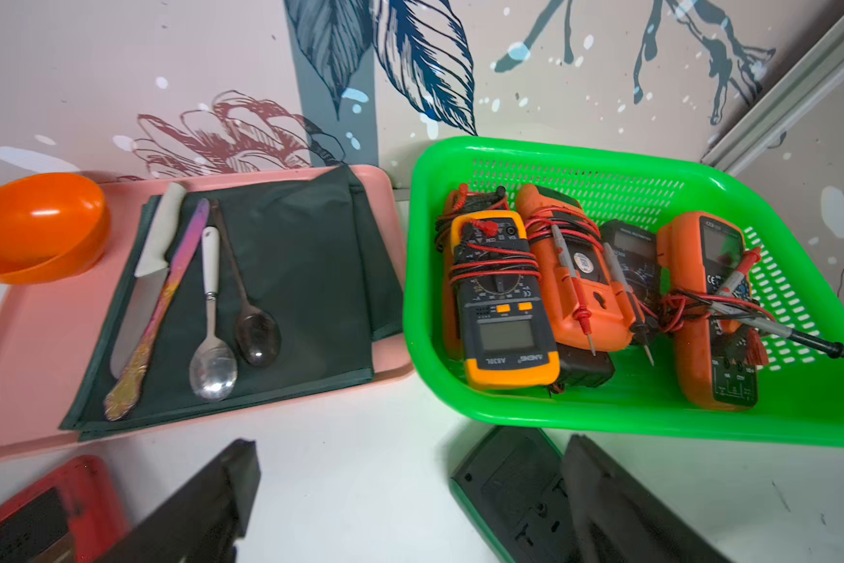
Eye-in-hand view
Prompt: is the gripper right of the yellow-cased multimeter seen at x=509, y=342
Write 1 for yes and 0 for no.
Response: 0

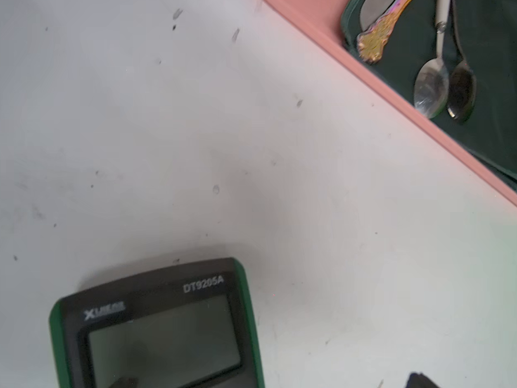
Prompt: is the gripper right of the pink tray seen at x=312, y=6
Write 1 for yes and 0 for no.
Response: 0

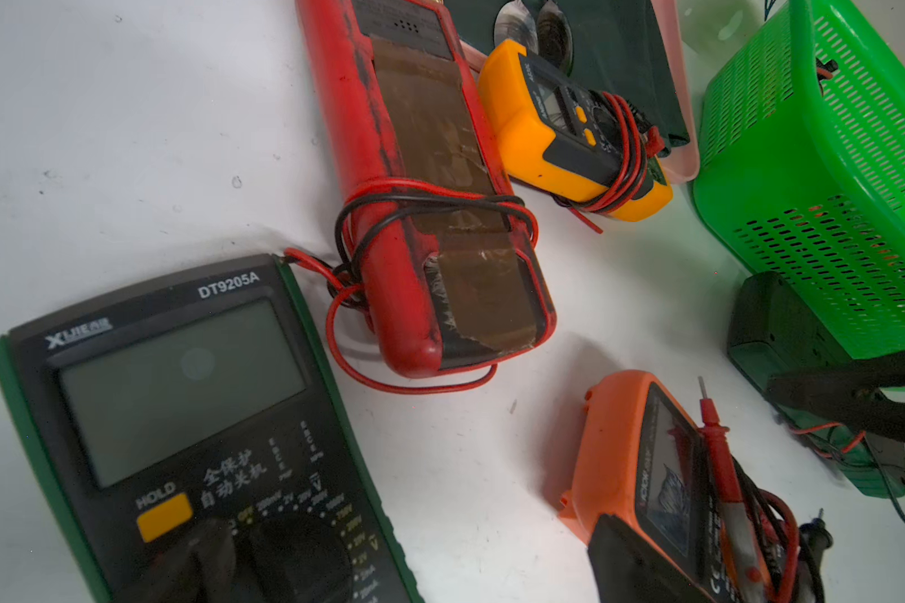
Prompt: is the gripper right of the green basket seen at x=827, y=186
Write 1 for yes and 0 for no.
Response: 0

